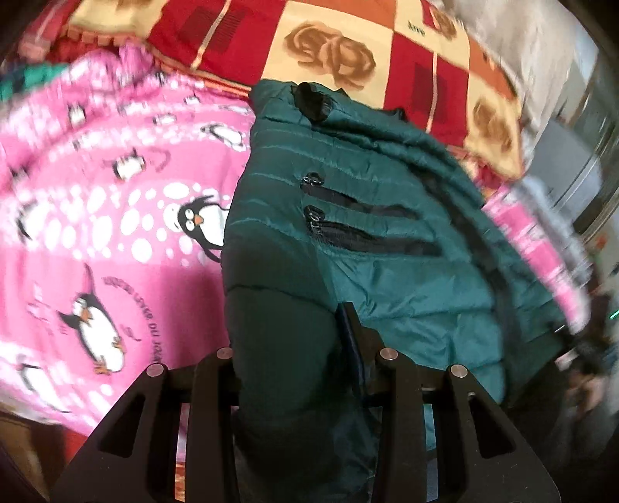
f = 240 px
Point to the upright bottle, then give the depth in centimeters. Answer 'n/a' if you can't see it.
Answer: n/a
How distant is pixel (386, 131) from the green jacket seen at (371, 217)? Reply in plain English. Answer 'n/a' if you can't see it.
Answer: Around 15.7 centimetres, point to point.
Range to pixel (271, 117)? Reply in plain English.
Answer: Close to 24.7 centimetres.
